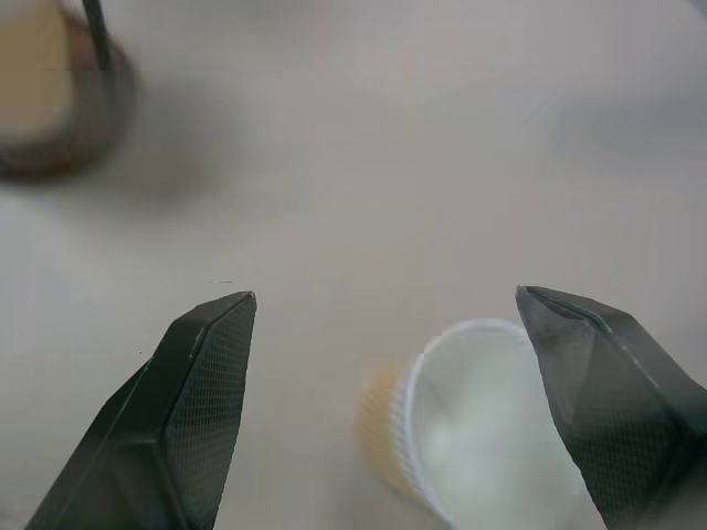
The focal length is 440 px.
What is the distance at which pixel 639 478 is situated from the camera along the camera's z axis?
0.064m

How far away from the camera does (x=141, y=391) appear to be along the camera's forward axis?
6.2 centimetres

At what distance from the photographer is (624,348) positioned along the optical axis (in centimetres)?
6.6

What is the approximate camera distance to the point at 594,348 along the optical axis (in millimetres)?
72

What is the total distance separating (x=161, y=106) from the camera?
22.9 cm

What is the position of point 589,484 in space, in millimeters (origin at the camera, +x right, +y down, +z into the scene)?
(42, 38, 75)

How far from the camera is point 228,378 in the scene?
8.2 cm

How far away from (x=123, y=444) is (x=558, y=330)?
7.6 centimetres

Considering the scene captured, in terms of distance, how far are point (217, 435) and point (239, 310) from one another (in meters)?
0.026

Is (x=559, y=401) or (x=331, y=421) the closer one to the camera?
(x=559, y=401)

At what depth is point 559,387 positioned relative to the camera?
0.083 m

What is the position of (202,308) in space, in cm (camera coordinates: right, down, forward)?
(-2.8, 0.8, 8.4)

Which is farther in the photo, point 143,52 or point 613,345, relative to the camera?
point 143,52

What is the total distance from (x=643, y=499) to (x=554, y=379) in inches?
1.00

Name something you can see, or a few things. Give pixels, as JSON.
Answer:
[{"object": "cup", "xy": [475, 426]}]

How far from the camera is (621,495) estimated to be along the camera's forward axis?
0.068m
